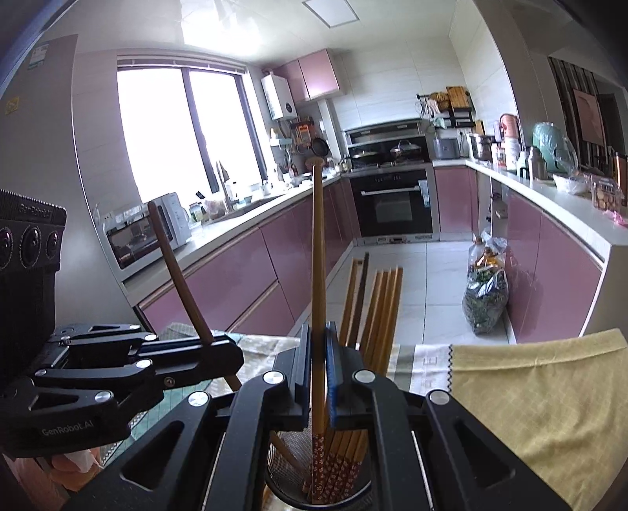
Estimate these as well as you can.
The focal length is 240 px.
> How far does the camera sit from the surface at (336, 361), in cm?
8.9 cm
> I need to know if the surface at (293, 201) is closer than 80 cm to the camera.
No
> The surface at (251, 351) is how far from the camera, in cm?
38.0 cm
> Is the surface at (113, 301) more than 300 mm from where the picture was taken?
Yes
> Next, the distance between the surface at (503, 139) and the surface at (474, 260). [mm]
907 mm
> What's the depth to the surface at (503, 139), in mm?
1092 mm
